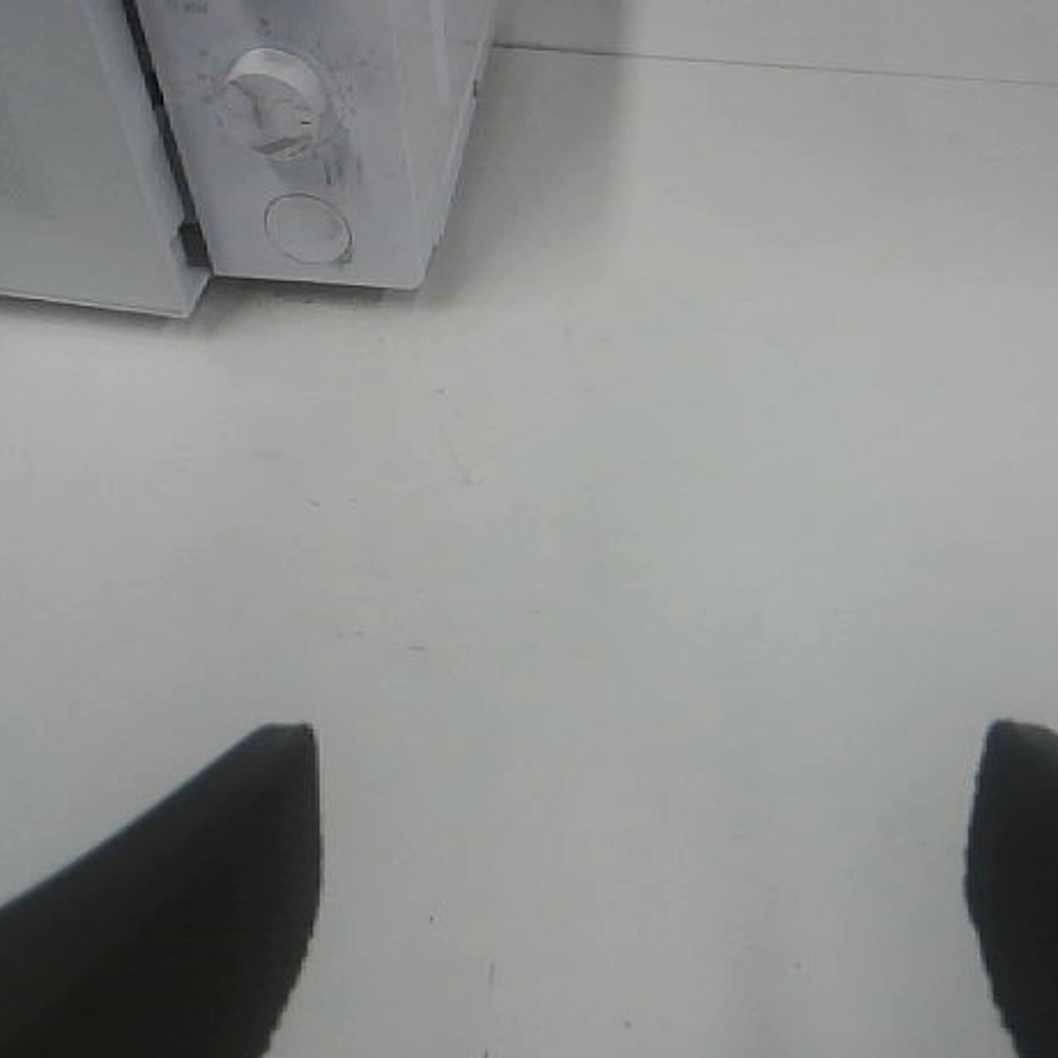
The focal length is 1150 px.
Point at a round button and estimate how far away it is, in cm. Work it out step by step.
Position in the image: (307, 228)
Endpoints: (265, 228), (348, 228)
Span in the image = 348 - 265 = 83 px
Physical span ≈ 3.5 cm
Depth = focal length * physical span / span in the image = 1150 * 3.5 / 83 = 48.5 cm
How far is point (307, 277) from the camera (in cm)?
51.1
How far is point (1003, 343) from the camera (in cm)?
54.0
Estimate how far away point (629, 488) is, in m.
0.468
